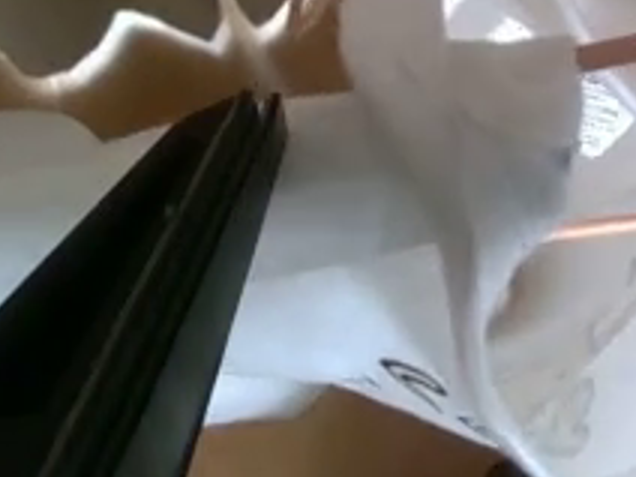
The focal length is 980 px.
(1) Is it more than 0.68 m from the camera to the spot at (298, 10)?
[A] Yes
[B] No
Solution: A
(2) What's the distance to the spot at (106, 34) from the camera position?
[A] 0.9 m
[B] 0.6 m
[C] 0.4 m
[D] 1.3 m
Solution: D
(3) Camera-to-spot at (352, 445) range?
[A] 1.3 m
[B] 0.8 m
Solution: A
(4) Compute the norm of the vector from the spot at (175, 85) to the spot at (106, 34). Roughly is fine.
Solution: 0.1 m.
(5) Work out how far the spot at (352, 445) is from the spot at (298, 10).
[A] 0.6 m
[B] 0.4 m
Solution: A
